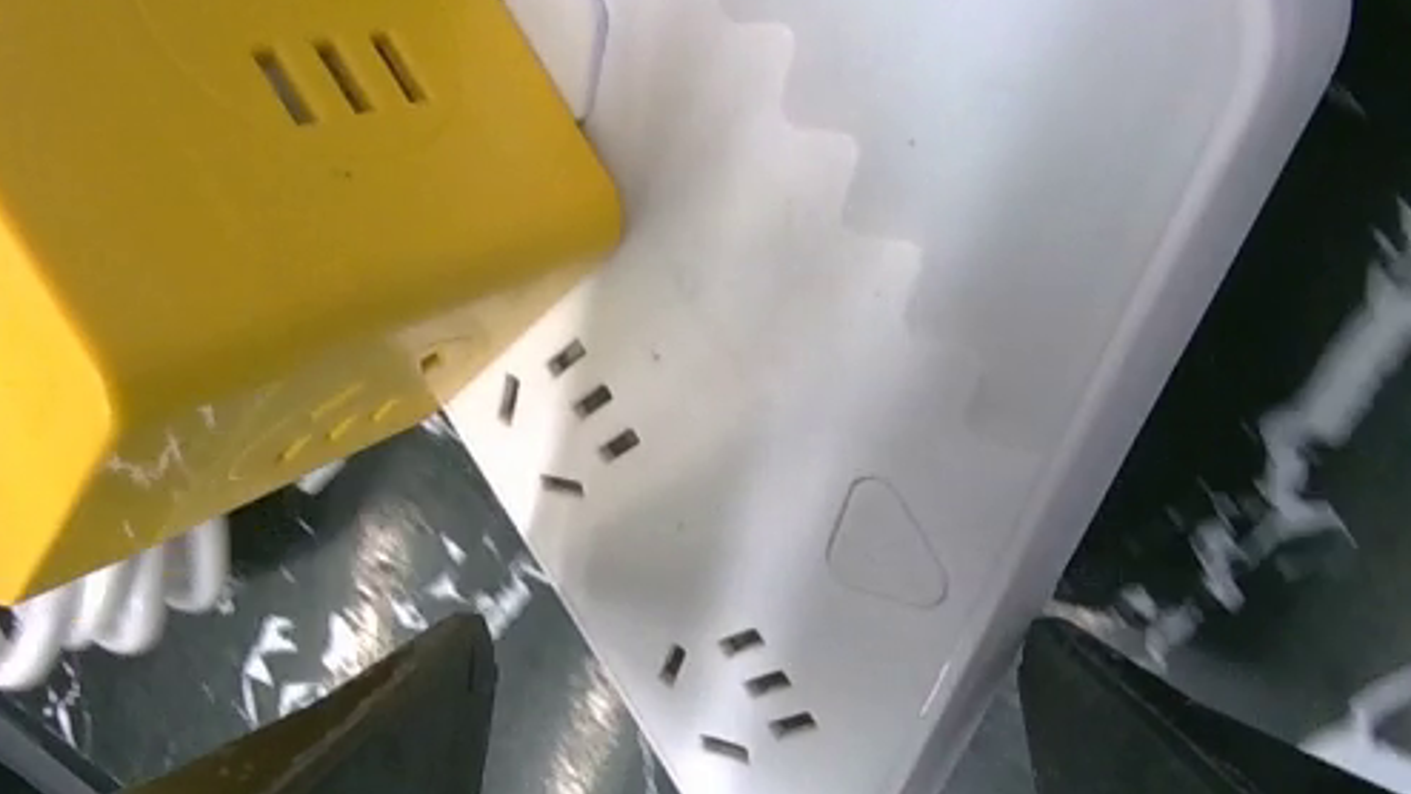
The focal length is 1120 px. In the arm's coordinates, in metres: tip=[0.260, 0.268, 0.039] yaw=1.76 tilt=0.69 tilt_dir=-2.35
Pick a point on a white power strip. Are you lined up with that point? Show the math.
White power strip: pixel (943, 129)
Spot straight below the gripper: (755, 637)
Gap right in the image ≈ 0.026 m
Gap up in the image ≈ 0.064 m
Image right, in the arm's axes = (cos(yaw), sin(yaw)) = (cos(1.76), sin(1.76)) = (-0.188, 0.982)
Image up, in the arm's axes = (-sin(yaw), cos(yaw)) = (-0.982, -0.188)
Move = gap right × image right + gap up × image up = 0.026 × (-0.188, 0.982) + 0.064 × (-0.982, -0.188) = (-0.068, 0.013) m
Goal = tip + move = (0.260, 0.268) + (-0.068, 0.013) = (0.192, 0.281) m
Length of the move = √((-0.068)² + 0.013²) = 0.069 m
Lined up (within 0.02 m)? 0.069 ≥ 0.02, so no
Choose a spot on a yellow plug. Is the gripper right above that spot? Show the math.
Yellow plug: pixel (221, 167)
Spot straight below the gripper: (755, 637)
Gap right in the image ≈ -0.036 m
Gap up in the image ≈ 0.062 m
Image right, in the arm's axes = (cos(yaw), sin(yaw)) = (cos(1.76), sin(1.76)) = (-0.188, 0.982)
Image up, in the arm's axes = (-sin(yaw), cos(yaw)) = (-0.982, -0.188)
Move = gap right × image right + gap up × image up = -0.036 × (-0.188, 0.982) + 0.062 × (-0.982, -0.188) = (-0.054, -0.047) m
Goal = tip + move = (0.260, 0.268) + (-0.054, -0.047) = (0.206, 0.221) m
Length of the move = √((-0.054)² + (-0.047)²) = 0.072 m
Lined up (within 0.02 m)? 0.072 ≥ 0.02, so no
